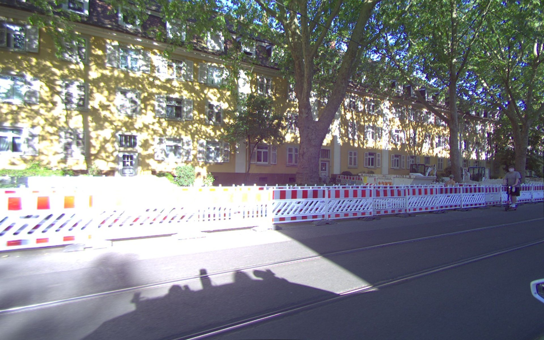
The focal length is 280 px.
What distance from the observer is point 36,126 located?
54.8ft

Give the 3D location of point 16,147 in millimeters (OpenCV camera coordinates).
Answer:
(-19032, -1730, 20586)

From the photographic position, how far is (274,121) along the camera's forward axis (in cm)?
2127

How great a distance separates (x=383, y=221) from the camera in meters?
8.67

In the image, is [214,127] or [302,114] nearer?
[302,114]

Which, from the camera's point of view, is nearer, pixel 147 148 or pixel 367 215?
pixel 367 215

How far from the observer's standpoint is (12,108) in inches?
635

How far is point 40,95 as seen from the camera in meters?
16.8

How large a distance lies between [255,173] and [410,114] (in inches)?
914

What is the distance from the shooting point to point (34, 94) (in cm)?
1662

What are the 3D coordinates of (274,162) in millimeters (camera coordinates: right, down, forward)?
(79, -866, 25225)

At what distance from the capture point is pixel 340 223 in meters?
8.21

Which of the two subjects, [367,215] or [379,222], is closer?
[379,222]

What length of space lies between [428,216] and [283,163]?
16916mm

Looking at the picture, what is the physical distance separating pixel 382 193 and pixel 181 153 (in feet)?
50.5

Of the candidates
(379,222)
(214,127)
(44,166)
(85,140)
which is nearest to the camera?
(379,222)

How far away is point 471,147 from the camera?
43940 millimetres

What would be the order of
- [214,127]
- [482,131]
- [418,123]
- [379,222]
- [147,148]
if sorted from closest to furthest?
[379,222], [147,148], [214,127], [418,123], [482,131]

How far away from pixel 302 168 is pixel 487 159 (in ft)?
158

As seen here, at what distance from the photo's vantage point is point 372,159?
3196 cm

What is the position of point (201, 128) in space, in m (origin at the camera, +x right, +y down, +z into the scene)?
(-5.65, -3.27, 21.72)

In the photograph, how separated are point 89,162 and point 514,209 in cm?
2203

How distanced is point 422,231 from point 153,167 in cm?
1799
